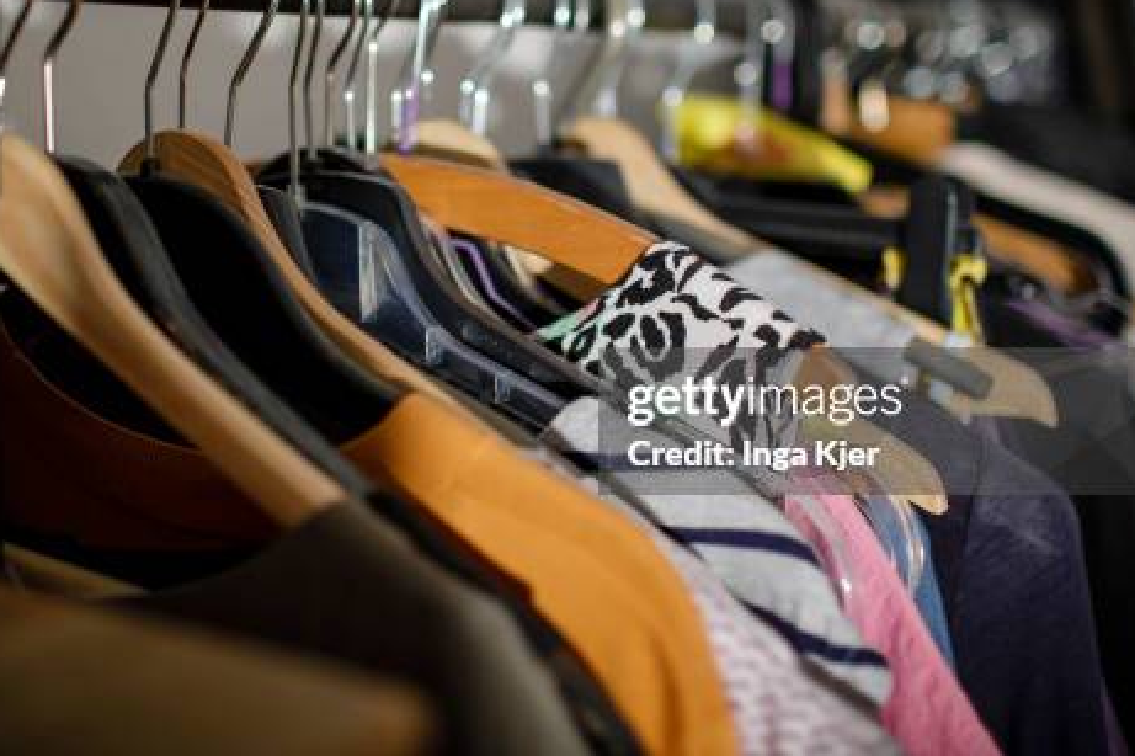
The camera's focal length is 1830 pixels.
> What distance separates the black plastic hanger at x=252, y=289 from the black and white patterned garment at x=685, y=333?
Approx. 20.5 cm
